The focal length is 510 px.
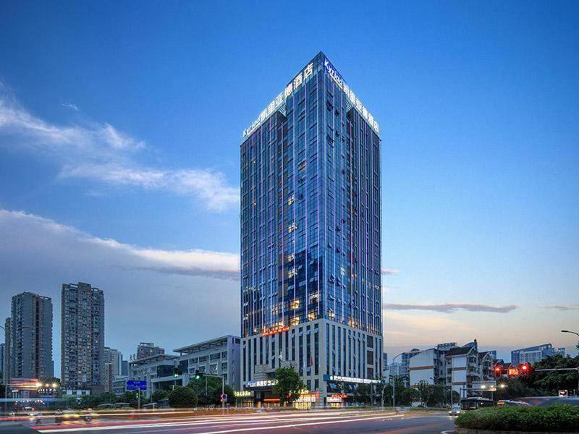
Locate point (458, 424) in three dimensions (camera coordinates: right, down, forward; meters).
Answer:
(9.67, 11.91, 29.02)

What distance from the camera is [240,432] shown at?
3173 centimetres

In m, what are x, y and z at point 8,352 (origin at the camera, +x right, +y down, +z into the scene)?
(-33.00, 15.93, 59.50)

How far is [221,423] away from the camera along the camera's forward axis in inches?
1638

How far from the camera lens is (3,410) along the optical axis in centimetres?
6625

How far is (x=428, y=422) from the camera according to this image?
148ft

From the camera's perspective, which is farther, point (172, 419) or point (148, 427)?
point (172, 419)

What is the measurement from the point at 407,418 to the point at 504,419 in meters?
32.4

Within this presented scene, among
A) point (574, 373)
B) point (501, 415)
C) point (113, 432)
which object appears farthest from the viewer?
point (574, 373)

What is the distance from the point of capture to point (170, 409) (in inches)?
2657

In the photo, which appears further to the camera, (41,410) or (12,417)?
(41,410)

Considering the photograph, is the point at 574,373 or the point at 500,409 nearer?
the point at 500,409

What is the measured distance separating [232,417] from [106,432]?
80.9 ft

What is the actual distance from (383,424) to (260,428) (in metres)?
11.8

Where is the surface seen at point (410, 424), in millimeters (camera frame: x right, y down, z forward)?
(10049, 17292, 42281)

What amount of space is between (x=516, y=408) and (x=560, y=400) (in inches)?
189

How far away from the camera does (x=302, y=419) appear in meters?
48.7

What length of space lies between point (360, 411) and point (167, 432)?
155 ft

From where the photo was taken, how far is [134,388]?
240 ft

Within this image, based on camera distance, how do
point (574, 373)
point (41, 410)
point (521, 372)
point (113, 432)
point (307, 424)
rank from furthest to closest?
point (41, 410) → point (574, 373) → point (521, 372) → point (307, 424) → point (113, 432)

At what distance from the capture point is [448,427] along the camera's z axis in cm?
3703

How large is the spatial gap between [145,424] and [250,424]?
863 cm

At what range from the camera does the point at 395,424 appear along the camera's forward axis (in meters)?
40.8
